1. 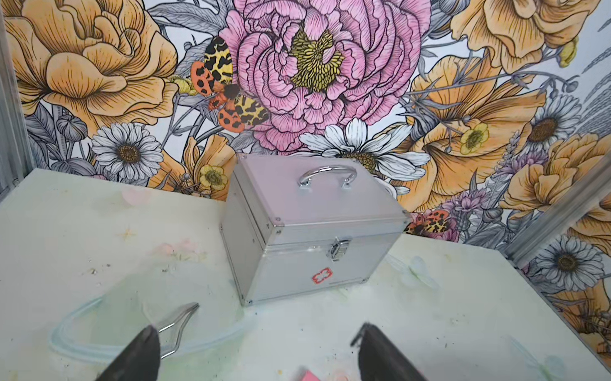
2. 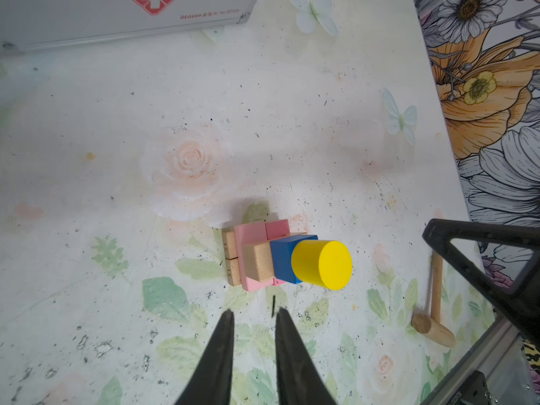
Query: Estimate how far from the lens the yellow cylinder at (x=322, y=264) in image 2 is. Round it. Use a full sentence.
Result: The z-distance from the camera to the yellow cylinder at (x=322, y=264) in image 2 is 15 centimeters.
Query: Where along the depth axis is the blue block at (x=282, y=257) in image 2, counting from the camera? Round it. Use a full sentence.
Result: The blue block at (x=282, y=257) in image 2 sits 19 centimeters from the camera.
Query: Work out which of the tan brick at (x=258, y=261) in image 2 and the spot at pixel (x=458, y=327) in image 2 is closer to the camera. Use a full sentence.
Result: Looking at the tan brick at (x=258, y=261) in image 2 and the spot at pixel (x=458, y=327) in image 2, what sits nearer the lens is the tan brick at (x=258, y=261) in image 2.
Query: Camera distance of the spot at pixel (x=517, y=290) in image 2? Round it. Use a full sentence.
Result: The camera sees the spot at pixel (x=517, y=290) in image 2 at a depth of 16 centimeters.
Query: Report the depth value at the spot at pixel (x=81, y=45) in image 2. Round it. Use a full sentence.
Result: The spot at pixel (x=81, y=45) in image 2 appears at a camera distance of 19 centimeters.
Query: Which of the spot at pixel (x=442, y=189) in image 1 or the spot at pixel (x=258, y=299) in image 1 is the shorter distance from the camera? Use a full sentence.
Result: Weighing the spot at pixel (x=442, y=189) in image 1 against the spot at pixel (x=258, y=299) in image 1 for camera distance, the nearer is the spot at pixel (x=258, y=299) in image 1.
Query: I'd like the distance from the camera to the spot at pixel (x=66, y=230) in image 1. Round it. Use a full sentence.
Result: The range from the camera to the spot at pixel (x=66, y=230) in image 1 is 39 centimeters.
